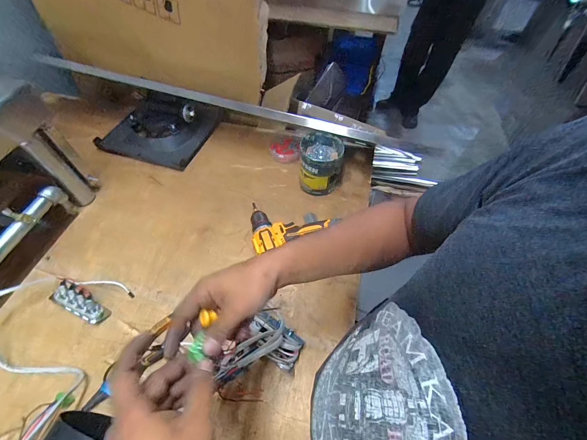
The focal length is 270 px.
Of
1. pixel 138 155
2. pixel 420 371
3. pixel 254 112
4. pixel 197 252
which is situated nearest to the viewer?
pixel 420 371

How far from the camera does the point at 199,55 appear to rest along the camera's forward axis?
815mm

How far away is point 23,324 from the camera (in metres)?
0.543

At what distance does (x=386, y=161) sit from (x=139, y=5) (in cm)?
98.0

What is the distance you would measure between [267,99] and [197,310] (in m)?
1.153

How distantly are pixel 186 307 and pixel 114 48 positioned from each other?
3.240 feet

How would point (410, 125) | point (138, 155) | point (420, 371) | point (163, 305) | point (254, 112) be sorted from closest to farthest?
point (420, 371) → point (163, 305) → point (254, 112) → point (138, 155) → point (410, 125)

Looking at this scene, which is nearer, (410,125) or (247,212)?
(247,212)

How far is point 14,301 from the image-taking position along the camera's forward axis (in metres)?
0.565

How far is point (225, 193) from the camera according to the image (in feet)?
2.412

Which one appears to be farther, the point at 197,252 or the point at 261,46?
the point at 261,46

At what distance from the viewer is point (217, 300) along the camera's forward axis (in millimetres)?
304

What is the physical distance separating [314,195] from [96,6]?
798mm

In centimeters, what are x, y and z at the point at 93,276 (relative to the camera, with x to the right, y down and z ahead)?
(-44.1, 12.4, 60.5)

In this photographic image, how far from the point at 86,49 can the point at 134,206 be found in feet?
2.034

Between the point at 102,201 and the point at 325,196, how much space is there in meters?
0.584

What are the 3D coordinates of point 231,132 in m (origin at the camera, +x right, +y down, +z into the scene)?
(-0.193, -0.274, 0.853)

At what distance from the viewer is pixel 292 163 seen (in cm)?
81.7

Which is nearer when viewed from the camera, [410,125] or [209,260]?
[209,260]

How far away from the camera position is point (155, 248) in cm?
64.2

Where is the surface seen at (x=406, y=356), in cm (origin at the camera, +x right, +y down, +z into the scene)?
(8.8, 10.6, 21.3)

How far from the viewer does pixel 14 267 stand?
619 millimetres

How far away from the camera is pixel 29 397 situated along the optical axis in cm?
48.6
